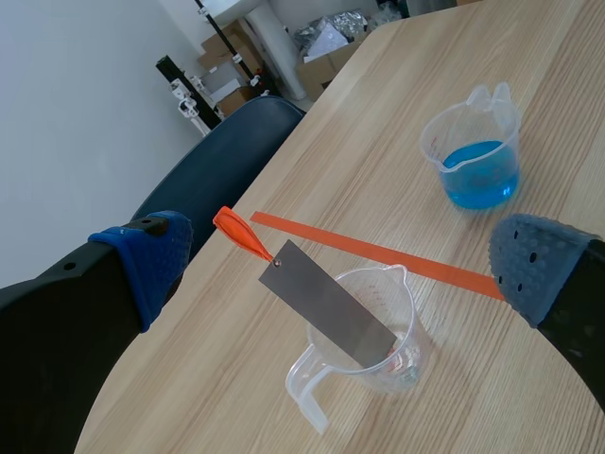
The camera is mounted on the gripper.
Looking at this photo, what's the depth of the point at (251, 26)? 89.7 inches
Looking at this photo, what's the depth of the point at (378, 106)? 24.6 inches
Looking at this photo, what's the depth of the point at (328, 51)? 93.0 inches
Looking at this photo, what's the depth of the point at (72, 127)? 50.4 inches
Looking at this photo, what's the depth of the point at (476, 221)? 15.6 inches
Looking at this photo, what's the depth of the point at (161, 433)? 17.2 inches
